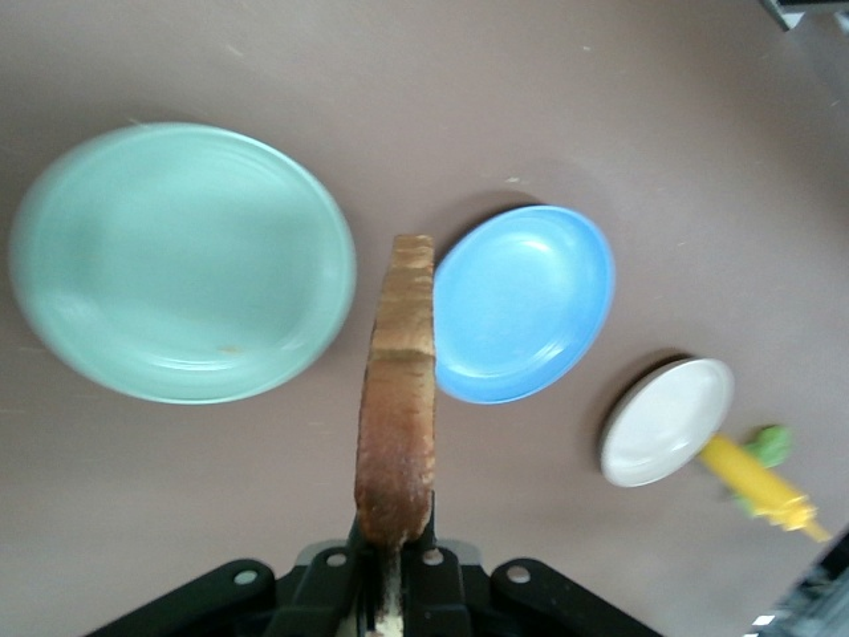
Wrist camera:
Depth reading at the bread slice seen at (398, 385)? Answer: Estimated at 12.3 cm.
Compared to 2.9 cm, is the bread slice seen at (398, 385) wider? Return a boolean. Answer: false
